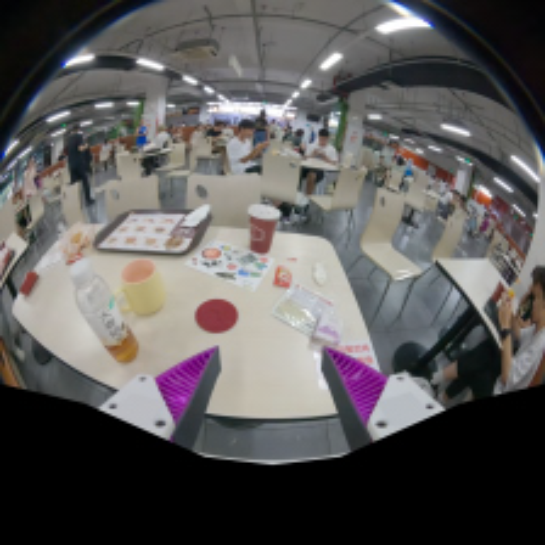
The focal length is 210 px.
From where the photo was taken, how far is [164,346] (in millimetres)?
350

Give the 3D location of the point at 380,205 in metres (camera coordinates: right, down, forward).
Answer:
(0.755, -0.464, 1.303)

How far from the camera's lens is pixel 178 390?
9.0 centimetres

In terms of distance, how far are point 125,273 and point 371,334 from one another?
153.9 centimetres

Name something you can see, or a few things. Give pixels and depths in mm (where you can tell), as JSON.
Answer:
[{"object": "grey tray", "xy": [152, 234], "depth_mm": 628}, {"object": "red-and-white paper cup", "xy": [263, 229], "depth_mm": 579}, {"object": "crumpled clear wrapper", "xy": [310, 310]}, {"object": "clear plastic water bottle", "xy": [103, 312]}, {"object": "cream table", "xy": [244, 354], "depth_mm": 371}, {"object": "small dark red disc", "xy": [217, 315], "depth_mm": 433}]

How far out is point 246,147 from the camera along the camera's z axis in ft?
7.96

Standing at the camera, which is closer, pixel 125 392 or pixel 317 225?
pixel 125 392

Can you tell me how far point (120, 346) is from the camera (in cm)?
27.4

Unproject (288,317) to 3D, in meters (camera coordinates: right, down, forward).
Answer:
(0.033, 0.098, 0.451)

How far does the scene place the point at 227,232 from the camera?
2.320 ft

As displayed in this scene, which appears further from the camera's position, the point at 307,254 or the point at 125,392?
the point at 307,254

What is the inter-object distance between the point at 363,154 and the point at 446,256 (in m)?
5.25

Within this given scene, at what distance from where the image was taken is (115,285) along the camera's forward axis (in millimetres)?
441

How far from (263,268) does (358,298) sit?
139.2 cm

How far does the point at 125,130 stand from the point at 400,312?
8.54m

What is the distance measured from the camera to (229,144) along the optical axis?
7.810 ft

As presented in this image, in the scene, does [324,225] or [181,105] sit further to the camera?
[181,105]

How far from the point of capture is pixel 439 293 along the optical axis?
1.91 metres
